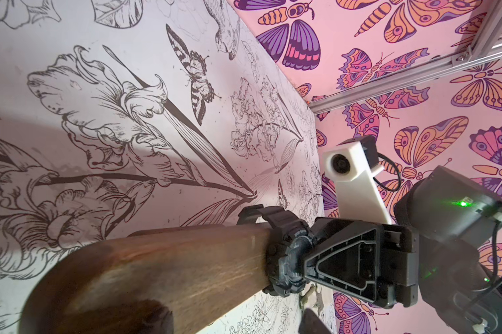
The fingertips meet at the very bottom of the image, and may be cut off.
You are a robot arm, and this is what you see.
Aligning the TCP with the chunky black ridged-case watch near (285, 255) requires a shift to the right.
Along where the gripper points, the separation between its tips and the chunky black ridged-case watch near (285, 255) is 7.2 cm.
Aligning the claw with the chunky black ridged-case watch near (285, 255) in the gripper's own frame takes 3.7 cm right and 3.0 cm down.
